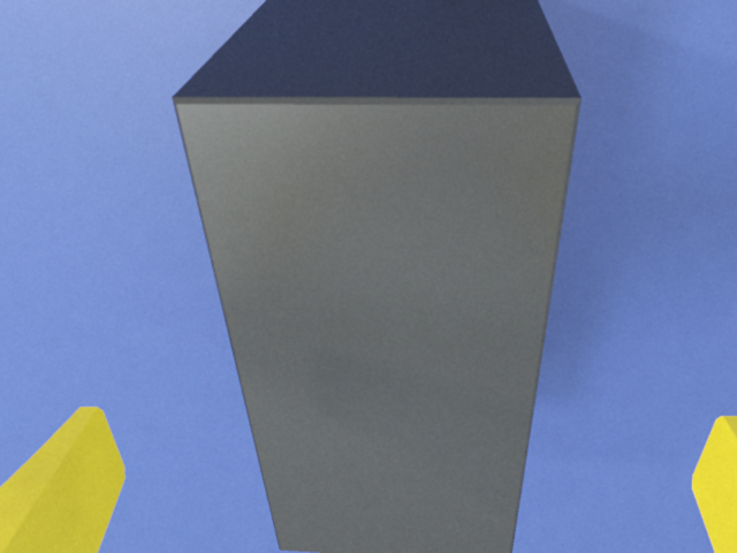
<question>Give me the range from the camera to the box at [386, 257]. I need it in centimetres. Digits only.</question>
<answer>11.1</answer>
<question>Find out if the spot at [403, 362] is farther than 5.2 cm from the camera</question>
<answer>Yes</answer>
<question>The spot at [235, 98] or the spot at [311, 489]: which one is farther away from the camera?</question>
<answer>spot at [311, 489]</answer>
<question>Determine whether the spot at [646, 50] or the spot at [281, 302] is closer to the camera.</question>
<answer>spot at [281, 302]</answer>
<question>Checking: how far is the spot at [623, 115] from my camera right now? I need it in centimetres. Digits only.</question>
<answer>16.1</answer>
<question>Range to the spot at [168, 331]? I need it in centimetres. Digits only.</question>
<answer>22.3</answer>
